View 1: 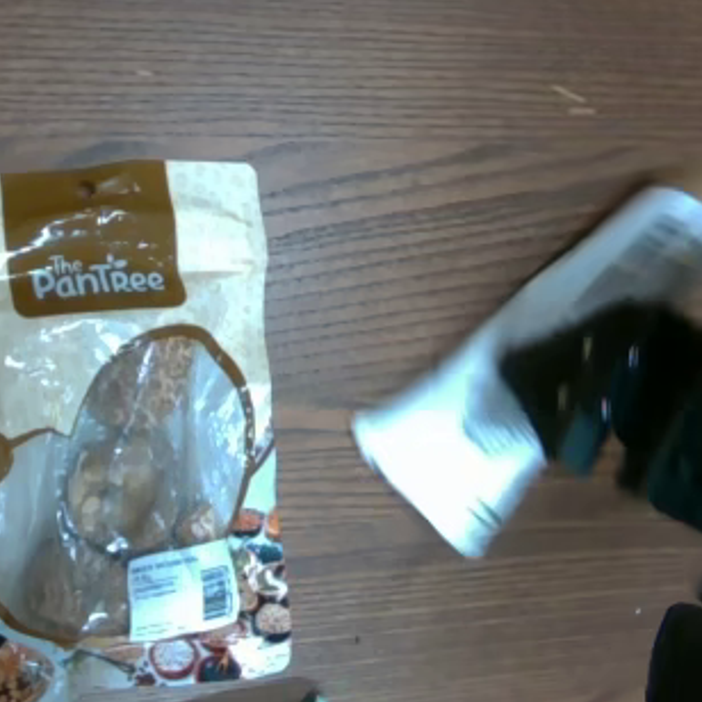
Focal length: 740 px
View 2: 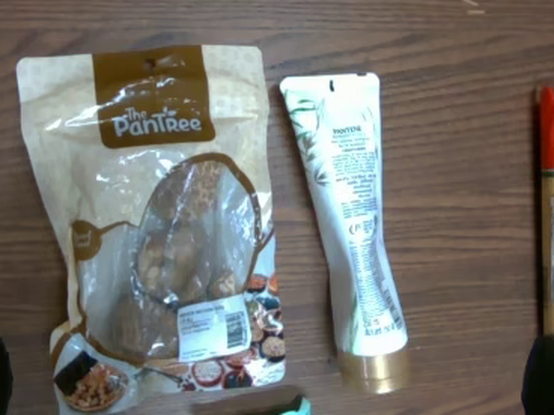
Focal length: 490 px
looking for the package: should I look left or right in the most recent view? Left
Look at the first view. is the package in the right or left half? Left
